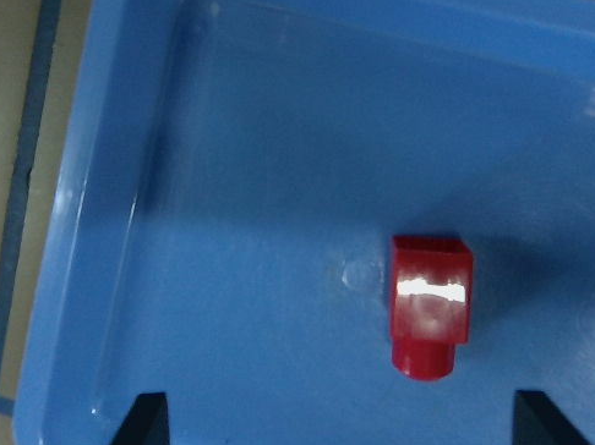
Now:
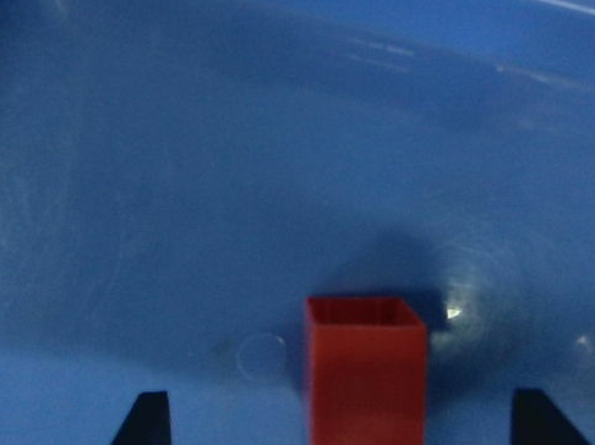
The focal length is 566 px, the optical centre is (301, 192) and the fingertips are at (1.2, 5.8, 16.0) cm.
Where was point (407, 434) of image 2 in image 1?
[457, 326]
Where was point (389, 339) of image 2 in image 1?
[448, 261]
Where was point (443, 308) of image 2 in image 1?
[498, 245]
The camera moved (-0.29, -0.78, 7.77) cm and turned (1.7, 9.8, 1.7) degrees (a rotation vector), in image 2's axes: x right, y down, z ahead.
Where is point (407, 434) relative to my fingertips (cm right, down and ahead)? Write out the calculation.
Same point in image 1: (457, 326)
Lens distortion: small
Without the rotation = (457, 326) rotated by (-1.7, -9.8, -1.7) degrees = (361, 336)
Disparity in y = 336 - 434 = -98 px
Pixels from centre = 336 - 192 = 144 px
Depth = (focal length * move down - pixels from centre * move ahead) / disparity = (566 * (-0.78) - 144 * 7.77) / (-98) = (-441.48 - 1118.88) / (-98) = -1560.36 / (-98) = 15.9 cm
Right of the camera = (x - centre x) * depth / focal length = (407 - 301) * 15.9 / 566 = 3.0 cm
Down from the camera = (y - centre y) * depth / focal length = (434 - 192) * 15.9 / 566 = 6.8 cm
From the fingertips = (right, down, depth) - fingertips = (3.0, 6.8, 15.9) - (1.2, 5.8, 16.0) = (1.8, 1.0, -0.1) cm
Would closing now pinch that exact spot? yes
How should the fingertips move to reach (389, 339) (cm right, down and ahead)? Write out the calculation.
Same point in image 1: (448, 261)
Lens distortion: small
Without the rotation = (448, 261) rotated by (-1.7, -9.8, -1.7) degrees = (351, 273)
Disparity in y = 273 - 339 = -66 px
Pixels from centre = 273 - 192 = 81 px
Depth = (focal length * move down - pixels from centre * move ahead) / disparity = (566 * (-0.78) - 81 * 7.77) / (-66) = (-441.48 - 629.37) / (-66) = -1070.85 / (-66) = 16.2 cm
Right of the camera = (x - centre x) * depth / focal length = (389 - 301) * 16.2 / 566 = 2.5 cm
Down from the camera = (y - centre y) * depth / focal length = (339 - 192) * 16.2 / 566 = 4.2 cm
From the fingertips = (right, down, depth) - fingertips = (2.5, 4.2, 16.2) - (1.2, 5.8, 16.0) = (1.3, -1.6, 0.2) cm
Would closing now pinch that exact spot? maybe
